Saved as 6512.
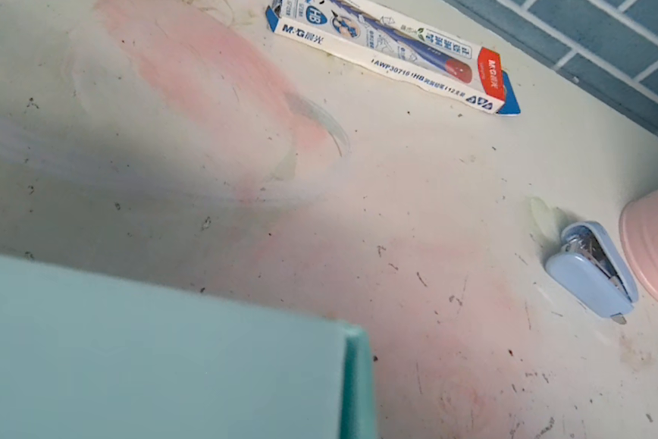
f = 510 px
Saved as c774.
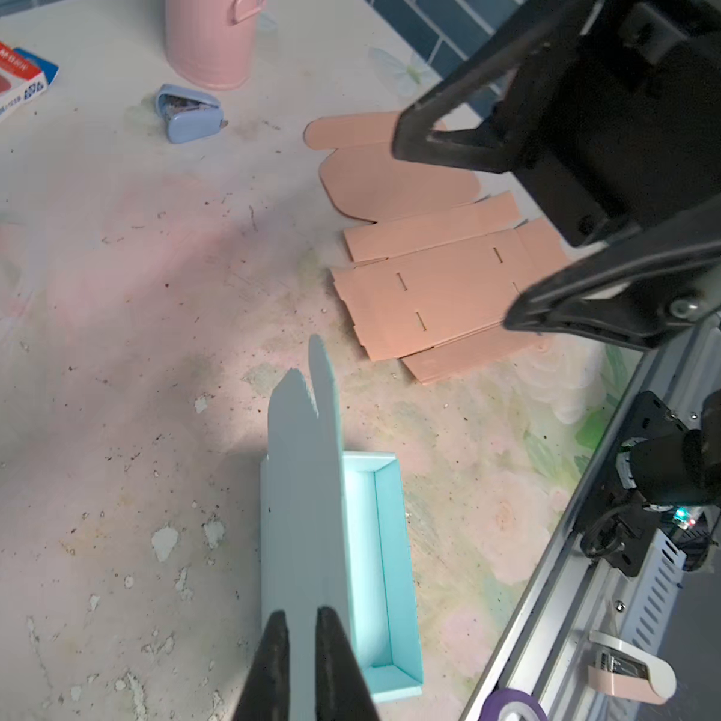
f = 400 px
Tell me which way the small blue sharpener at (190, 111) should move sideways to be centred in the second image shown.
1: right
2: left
1

